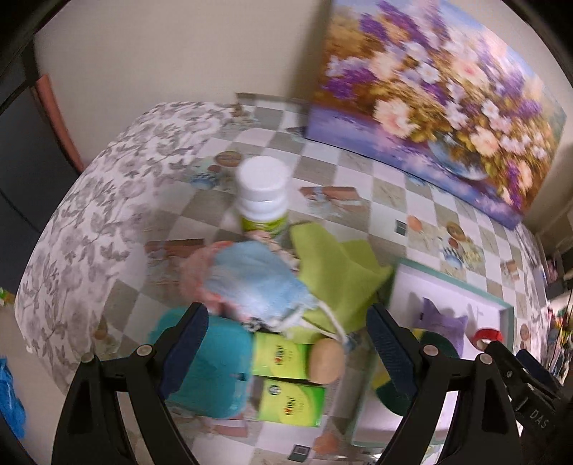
> how far between the point at x=381, y=196 and the point at x=326, y=303
Use inches. Answer in a sentence.
The segment joining the point at x=381, y=196 and the point at x=326, y=303 has a length of 8.7 in.
> Is it more than 20 in from the camera to the point at x=468, y=220?
no
> What's the camera's distance to the point at x=110, y=218 (inches)? Answer in a sentence.
Seen from the camera, the point at x=110, y=218 lies at a depth of 11.1 in.
